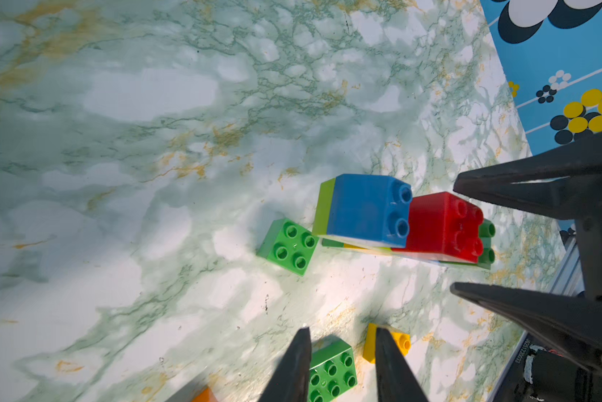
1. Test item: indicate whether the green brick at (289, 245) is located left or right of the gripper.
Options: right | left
left
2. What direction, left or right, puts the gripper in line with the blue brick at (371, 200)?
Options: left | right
right
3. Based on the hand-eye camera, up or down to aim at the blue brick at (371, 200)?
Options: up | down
up
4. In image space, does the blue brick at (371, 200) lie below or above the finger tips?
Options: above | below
above
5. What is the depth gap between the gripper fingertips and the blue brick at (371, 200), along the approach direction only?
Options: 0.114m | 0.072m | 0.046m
0.046m
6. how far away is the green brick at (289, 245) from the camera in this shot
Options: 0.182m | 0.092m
0.182m
